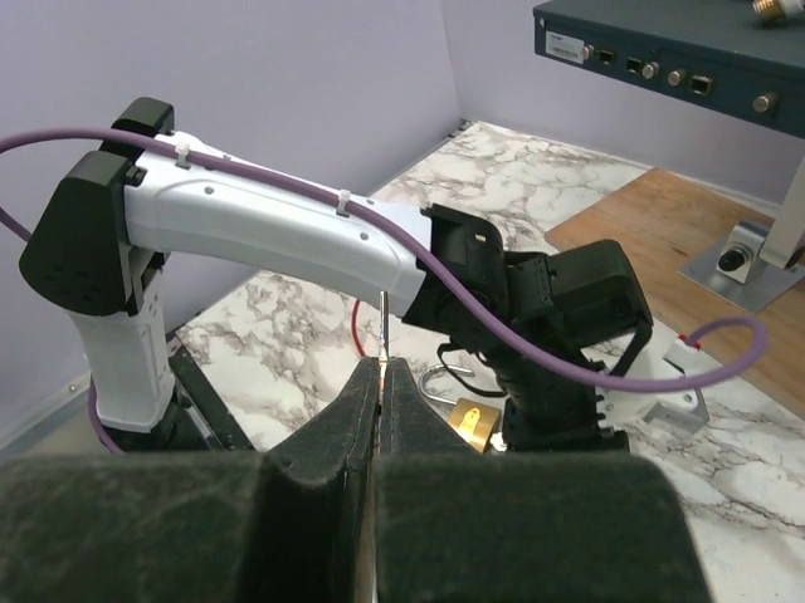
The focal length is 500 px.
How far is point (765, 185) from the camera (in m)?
0.670
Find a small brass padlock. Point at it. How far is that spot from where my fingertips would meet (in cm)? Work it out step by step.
Where the fingertips would meet: pixel (385, 369), depth ≈ 14.9 cm
Small brass padlock: pixel (473, 420), depth ≈ 53.7 cm
Ahead = object depth - fingertip depth = 53.7 - 14.9 = 38.8 cm
Right of the fingertips ≈ 8.0 cm
Down from the fingertips ≈ 10.6 cm
Straight-line distance = √(ahead² + right² + down²) = √(38.8² + 8.0² + 10.6²) = 41.0 cm
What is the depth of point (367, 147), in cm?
93.7
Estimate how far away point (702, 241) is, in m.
0.634
